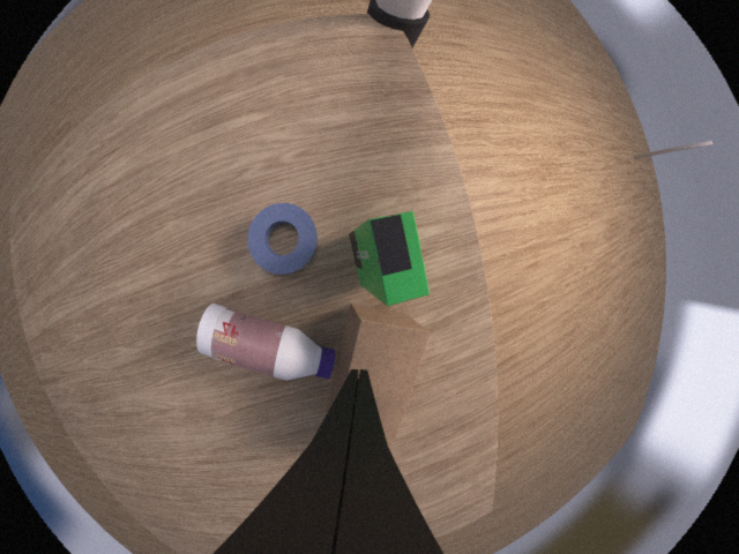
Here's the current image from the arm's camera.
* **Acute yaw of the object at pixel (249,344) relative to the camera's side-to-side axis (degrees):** 17
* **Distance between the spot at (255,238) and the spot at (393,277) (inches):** 5.5
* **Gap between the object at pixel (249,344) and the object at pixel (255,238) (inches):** 1.7
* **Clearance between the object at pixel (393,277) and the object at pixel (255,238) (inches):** 1.2
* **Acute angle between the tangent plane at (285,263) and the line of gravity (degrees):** 90
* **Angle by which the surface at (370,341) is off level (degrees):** 0
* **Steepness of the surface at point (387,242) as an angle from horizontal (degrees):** 0
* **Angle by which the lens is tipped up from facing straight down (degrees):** 12
